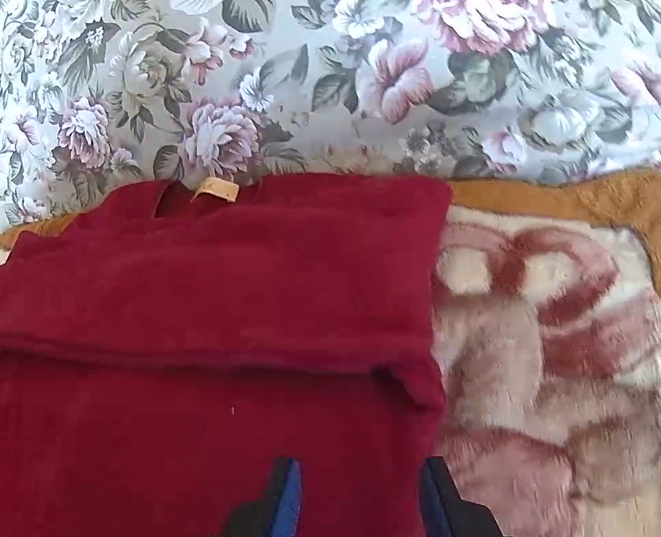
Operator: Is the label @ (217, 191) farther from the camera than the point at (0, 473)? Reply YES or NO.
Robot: YES
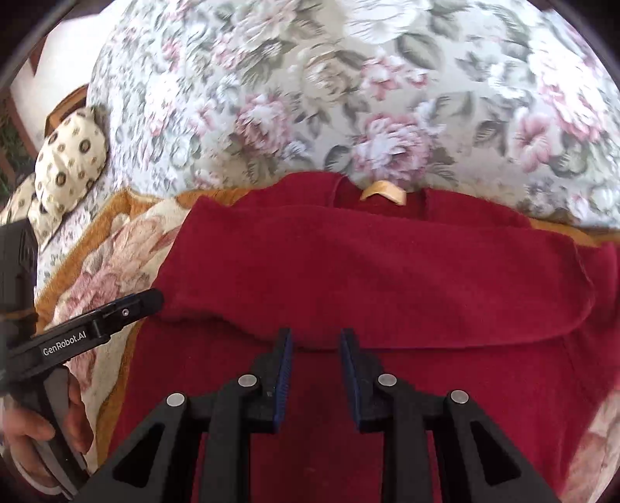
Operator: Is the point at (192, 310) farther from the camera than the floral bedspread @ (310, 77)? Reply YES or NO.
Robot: NO
